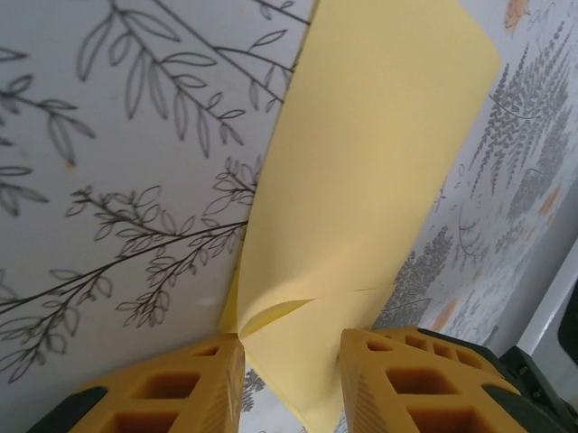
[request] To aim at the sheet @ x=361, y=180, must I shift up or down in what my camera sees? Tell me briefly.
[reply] Head up to aim at the sheet @ x=361, y=180.
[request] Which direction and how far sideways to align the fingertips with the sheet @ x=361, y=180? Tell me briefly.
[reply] Maybe 2.1 centimeters right.
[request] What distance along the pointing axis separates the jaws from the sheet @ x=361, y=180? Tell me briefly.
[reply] The sheet @ x=361, y=180: 3.4 centimeters.
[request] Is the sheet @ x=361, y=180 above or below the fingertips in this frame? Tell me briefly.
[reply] The sheet @ x=361, y=180 appears above the fingertips in the frame.
